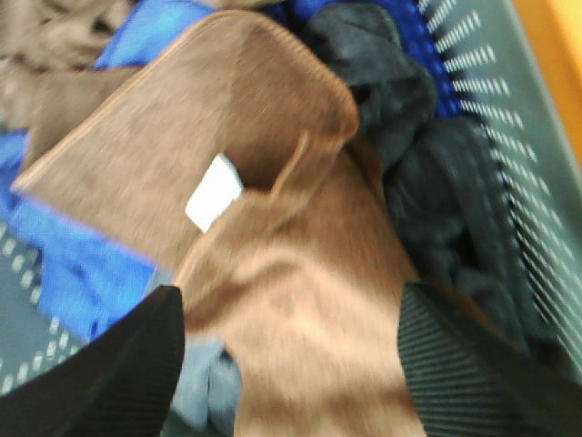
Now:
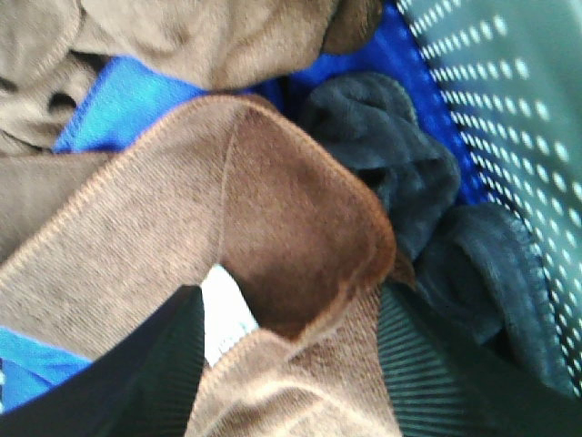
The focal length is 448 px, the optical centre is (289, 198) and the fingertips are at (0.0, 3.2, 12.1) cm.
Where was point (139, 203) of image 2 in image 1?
[158, 108]
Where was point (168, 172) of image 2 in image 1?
[184, 81]
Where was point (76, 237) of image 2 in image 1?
[107, 136]
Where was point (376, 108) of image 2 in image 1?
[363, 30]
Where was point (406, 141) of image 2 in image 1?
[387, 60]
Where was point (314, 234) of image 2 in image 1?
[298, 128]
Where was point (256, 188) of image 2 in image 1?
[254, 91]
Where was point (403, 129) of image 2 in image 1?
[385, 50]
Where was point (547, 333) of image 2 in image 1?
[505, 234]
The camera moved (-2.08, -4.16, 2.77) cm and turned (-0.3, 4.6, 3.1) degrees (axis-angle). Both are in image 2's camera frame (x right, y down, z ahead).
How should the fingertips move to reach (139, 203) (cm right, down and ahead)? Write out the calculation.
Match in image 1: (158, 108)
Lens distortion: small
With the camera's turn undone = (158, 108) rotated by (0.3, -4.6, -3.1) degrees = (113, 111)
Shift in y = 111 - 203 = -92 px
Pixels from centre = 111 - 198 = -87 px
Depth = (focal length * move down - pixels from centre * move ahead) / shift = (448 * (-4.16) - (-87) * 2.77) / (-92) = (-1863.68 - (-240.99)) / (-92) = -1622.69 / (-92) = 17.6 cm
Right of the camera = (x - centre x) * depth / focal length = (139 - 289) * 17.6 / 448 = -5.9 cm
Down from the camera = (y - centre y) * depth / focal length = (203 - 198) * 17.6 / 448 = 0.2 cm
Offset = (right, down, depth) - fingertips = (-5.9, 0.2, 17.6) - (0.0, 3.2, 12.1) = (-5.9, -3.0, 5.5) cm
Between the fingers? no
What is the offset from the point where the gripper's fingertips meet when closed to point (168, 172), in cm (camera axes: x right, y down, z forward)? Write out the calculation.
Match in image 1: (184, 81)
Lens distortion: small
With the camera's turn undone = (184, 81) rotated by (0.3, -4.6, -3.1) degrees = (139, 83)
Shift in y = 83 - 172 = -89 px
Pixels from centre = 83 - 198 = -115 px
Depth = (focal length * move down - pixels from centre * move ahead) / shift = (448 * (-4.16) - (-115) * 2.77) / (-89) = (-1863.68 - (-318.55)) / (-89) = -1545.13 / (-89) = 17.4 cm
Right of the camera = (x - centre x) * depth / focal length = (168 - 289) * 17.4 / 448 = -4.7 cm
Down from the camera = (y - centre y) * depth / focal length = (172 - 198) * 17.4 / 448 = -1.0 cm
Offset = (right, down, depth) - fingertips = (-4.7, -1.0, 17.4) - (0.0, 3.2, 12.1) = (-4.7, -4.2, 5.3) cm
Between the fingers? no
